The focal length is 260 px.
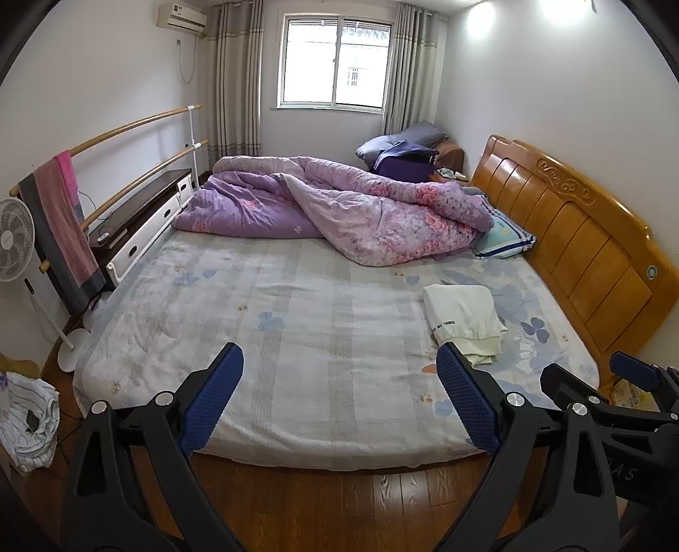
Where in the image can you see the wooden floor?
(339, 500)

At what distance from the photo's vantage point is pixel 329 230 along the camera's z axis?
3.766 ft

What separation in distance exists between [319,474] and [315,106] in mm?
3622

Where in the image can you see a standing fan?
[13,246]

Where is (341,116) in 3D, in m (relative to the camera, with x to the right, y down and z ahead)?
(0.031, -2.017, 2.925)

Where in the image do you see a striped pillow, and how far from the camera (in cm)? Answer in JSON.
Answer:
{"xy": [504, 237], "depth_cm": 122.5}

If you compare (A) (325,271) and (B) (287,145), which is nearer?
(A) (325,271)

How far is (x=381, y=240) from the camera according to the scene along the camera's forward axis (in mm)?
1092

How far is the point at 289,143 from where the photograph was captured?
3101mm

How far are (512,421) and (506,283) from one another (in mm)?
1248

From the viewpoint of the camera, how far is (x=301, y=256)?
1102 millimetres

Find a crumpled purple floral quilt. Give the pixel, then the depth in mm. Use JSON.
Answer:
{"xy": [339, 208], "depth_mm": 1173}

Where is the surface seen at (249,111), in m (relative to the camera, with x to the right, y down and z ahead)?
(-1.142, -2.059, 2.700)

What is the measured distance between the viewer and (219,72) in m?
2.31

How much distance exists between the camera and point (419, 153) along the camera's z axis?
2.24m

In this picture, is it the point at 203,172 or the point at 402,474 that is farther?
the point at 203,172

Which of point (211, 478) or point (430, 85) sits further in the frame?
point (430, 85)

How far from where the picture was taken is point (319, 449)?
53.4 cm

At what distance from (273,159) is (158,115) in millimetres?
1339

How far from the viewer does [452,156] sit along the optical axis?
2.28 metres

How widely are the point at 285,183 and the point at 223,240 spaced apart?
0.47m
